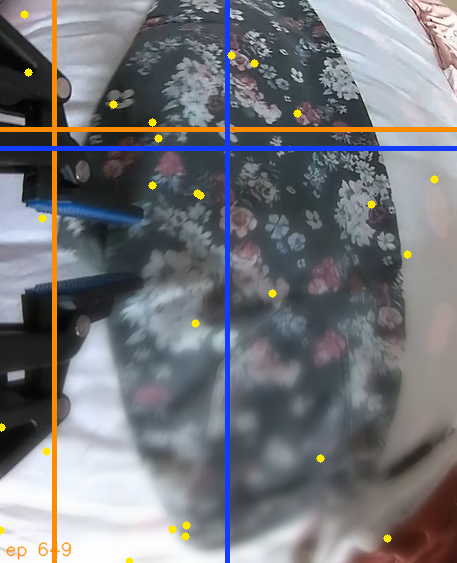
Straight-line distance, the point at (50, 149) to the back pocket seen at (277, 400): 19.9 centimetres.
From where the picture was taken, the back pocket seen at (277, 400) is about 19.0 centimetres away.
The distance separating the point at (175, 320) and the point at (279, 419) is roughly 11.6 centimetres.
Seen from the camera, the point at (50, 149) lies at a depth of 5.6 centimetres.
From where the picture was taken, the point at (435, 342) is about 27.0 centimetres away.
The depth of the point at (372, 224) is 22.1 centimetres.
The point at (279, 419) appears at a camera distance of 19.1 centimetres.
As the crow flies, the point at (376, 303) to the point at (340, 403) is 9.1 centimetres.
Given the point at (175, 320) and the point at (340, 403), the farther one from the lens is the point at (340, 403).
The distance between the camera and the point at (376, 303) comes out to 22.0 centimetres.
